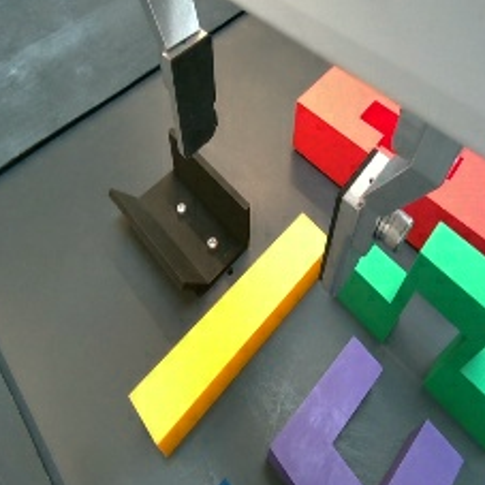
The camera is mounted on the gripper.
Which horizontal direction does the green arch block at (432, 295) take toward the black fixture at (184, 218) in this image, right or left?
Left.
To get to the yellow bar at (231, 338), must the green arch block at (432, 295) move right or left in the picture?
Left.
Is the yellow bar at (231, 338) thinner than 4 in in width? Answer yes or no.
Yes.
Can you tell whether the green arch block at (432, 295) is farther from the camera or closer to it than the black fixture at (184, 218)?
Closer.
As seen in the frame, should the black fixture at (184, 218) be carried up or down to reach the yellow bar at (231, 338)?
Down.
